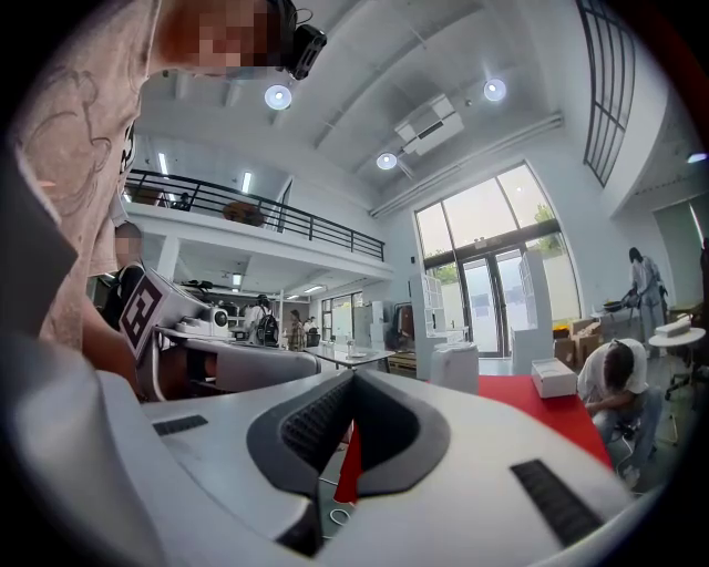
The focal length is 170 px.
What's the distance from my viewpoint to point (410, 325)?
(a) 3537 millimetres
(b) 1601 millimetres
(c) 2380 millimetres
a

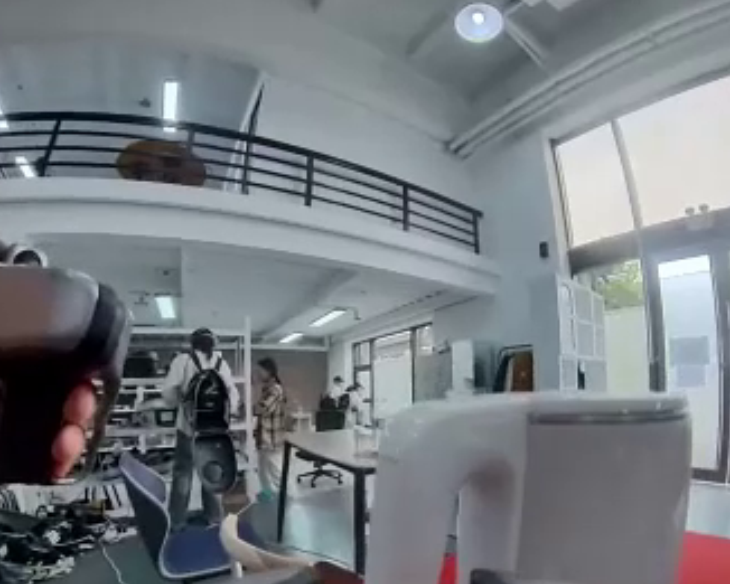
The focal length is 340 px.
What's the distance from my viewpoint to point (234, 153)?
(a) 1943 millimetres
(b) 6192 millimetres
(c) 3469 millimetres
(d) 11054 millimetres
c

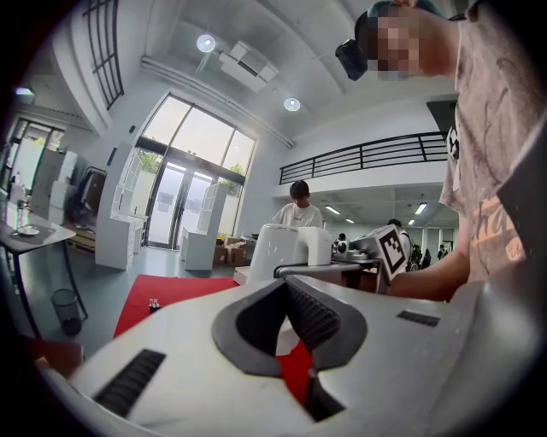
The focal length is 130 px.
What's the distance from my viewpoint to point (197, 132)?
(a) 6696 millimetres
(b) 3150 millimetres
b

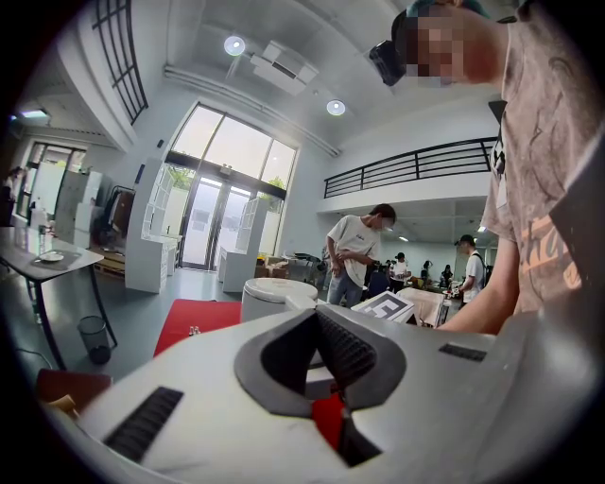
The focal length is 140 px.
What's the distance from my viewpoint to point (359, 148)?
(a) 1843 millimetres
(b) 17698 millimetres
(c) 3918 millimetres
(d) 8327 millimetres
c

